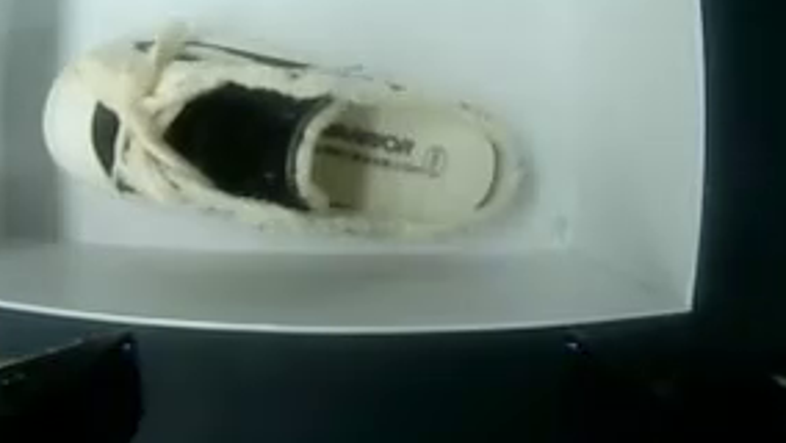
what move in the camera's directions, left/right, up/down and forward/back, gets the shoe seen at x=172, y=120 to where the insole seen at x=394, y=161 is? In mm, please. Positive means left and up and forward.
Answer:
-111, -22, 38
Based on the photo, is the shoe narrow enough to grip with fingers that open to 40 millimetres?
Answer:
no
